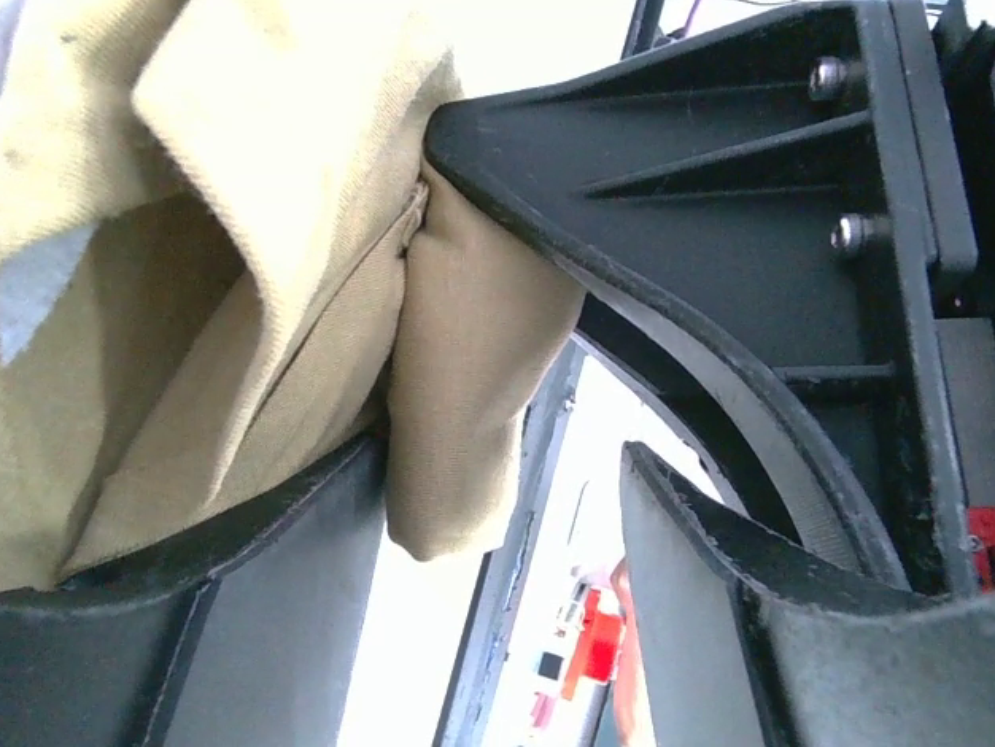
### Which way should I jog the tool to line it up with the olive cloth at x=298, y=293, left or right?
left

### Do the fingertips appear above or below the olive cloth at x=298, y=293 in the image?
below

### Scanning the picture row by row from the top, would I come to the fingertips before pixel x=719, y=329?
no

